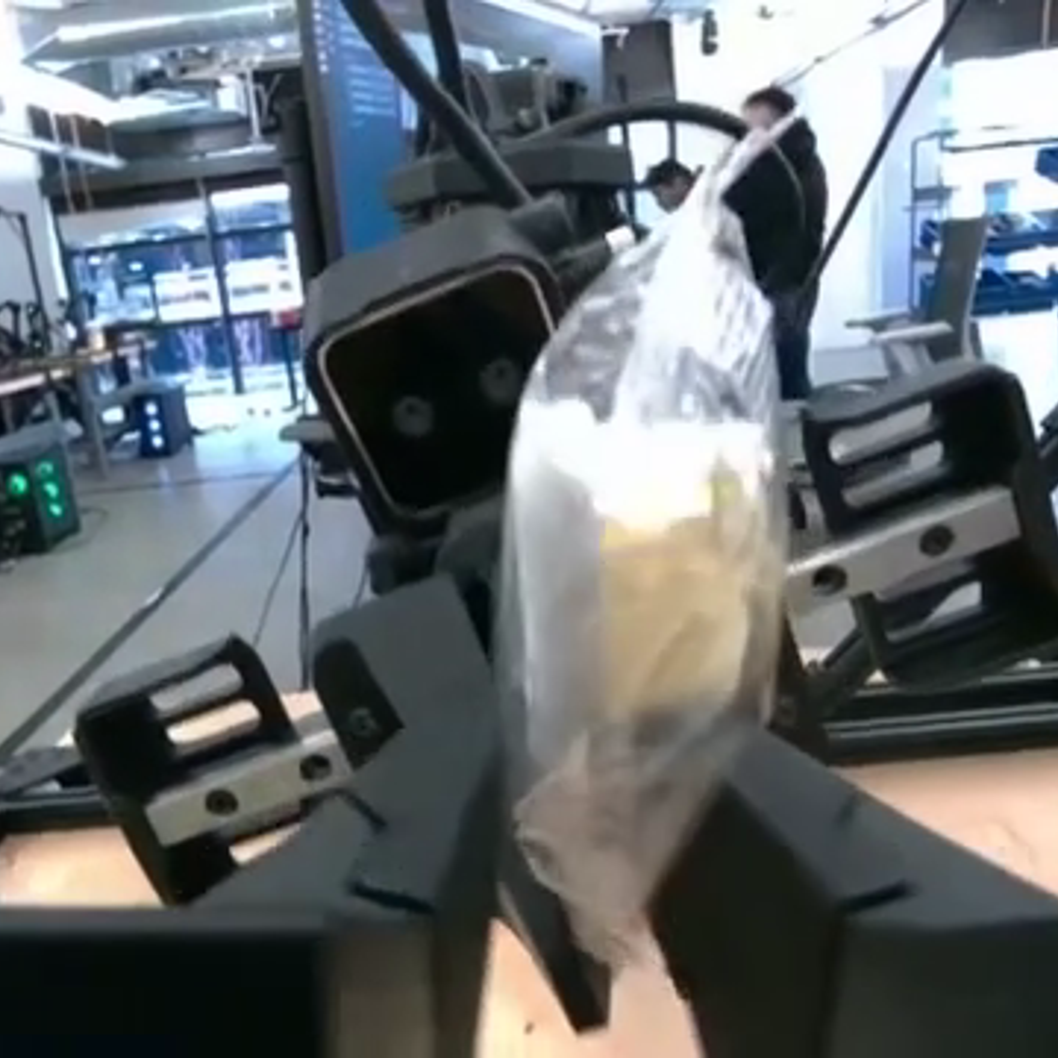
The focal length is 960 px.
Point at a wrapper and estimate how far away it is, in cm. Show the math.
Pixel: (645, 504)
Opposite edges: (507, 536), (783, 548)
Size in the image = √((783 − 507)² + (548 − 536)²) = 276 px
Actual size ≈ 1.9 cm
Distance from the camera = focal length × actual size ÷ size in the image = 960 × 1.9 ÷ 276 = 6.6 cm
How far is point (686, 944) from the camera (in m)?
0.09
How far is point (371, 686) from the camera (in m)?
0.16
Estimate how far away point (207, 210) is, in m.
4.98
